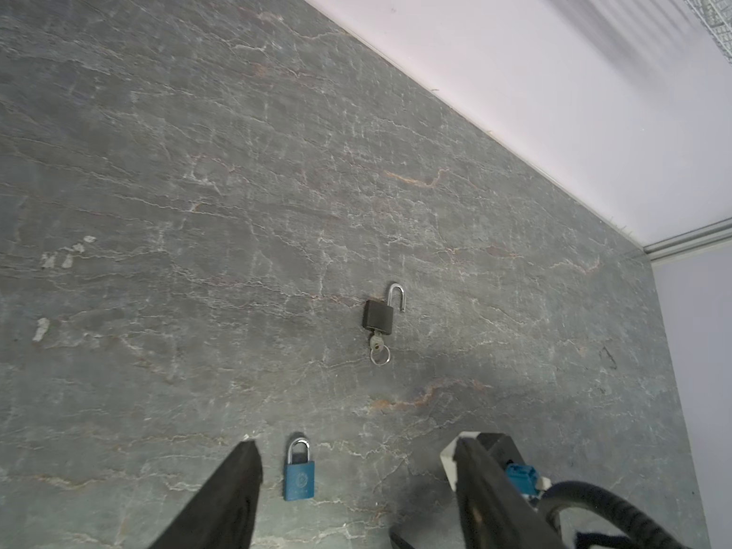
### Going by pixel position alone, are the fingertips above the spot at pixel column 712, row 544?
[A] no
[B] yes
[B]

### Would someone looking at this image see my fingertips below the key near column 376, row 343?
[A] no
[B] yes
[B]

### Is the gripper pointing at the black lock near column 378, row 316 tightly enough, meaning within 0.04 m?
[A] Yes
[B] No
[B]

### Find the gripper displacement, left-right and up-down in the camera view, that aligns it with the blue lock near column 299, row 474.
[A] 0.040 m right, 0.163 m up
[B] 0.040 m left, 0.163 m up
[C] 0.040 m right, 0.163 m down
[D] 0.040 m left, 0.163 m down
[D]

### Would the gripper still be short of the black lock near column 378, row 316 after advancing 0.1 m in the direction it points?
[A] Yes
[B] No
[A]

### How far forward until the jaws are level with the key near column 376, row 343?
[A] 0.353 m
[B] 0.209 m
[B]

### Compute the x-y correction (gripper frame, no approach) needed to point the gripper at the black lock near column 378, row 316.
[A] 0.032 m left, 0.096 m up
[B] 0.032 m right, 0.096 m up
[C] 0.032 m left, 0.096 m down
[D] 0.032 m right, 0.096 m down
[D]

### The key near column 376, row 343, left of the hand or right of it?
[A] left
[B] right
[B]

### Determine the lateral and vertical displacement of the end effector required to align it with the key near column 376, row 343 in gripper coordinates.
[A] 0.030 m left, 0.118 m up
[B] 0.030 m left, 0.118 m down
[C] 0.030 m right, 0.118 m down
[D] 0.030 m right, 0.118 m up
[C]

